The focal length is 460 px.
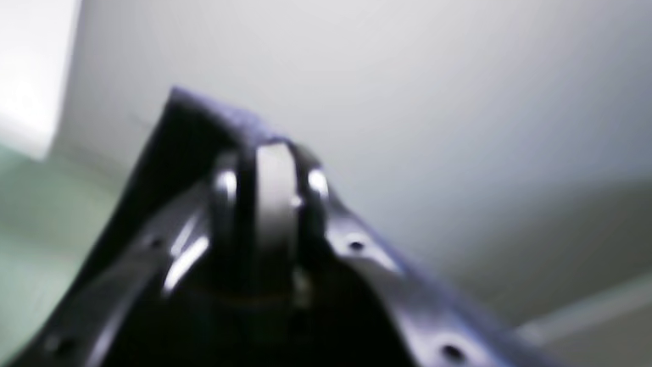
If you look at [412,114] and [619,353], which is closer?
[412,114]

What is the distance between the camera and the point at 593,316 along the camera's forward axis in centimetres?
73.3

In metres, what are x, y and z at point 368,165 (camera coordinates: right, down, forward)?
(0.044, -0.019, 0.523)

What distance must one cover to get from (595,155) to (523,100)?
116 millimetres

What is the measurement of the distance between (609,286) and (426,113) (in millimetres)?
415

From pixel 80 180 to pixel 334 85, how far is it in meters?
0.34

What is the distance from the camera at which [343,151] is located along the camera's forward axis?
505mm

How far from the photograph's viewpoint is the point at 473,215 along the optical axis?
0.58 meters

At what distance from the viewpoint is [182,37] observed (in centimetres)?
40.2

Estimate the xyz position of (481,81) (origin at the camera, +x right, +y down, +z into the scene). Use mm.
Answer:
(137, -92, 448)

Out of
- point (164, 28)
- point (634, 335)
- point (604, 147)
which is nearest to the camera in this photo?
point (164, 28)

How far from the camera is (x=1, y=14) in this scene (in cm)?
64.4

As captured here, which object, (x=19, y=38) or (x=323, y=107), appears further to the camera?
(x=19, y=38)

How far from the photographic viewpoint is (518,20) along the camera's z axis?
40.7cm

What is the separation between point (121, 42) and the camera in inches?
15.94

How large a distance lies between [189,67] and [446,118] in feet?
0.83

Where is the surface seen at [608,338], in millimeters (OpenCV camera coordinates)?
(397, 223, 712)

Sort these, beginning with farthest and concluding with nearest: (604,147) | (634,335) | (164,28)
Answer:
(634,335)
(604,147)
(164,28)

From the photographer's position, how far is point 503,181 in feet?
1.78

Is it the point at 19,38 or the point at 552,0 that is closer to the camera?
the point at 552,0

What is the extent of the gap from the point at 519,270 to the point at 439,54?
37.1 cm

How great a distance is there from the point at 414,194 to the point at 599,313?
0.38 metres

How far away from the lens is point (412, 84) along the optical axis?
0.45 metres
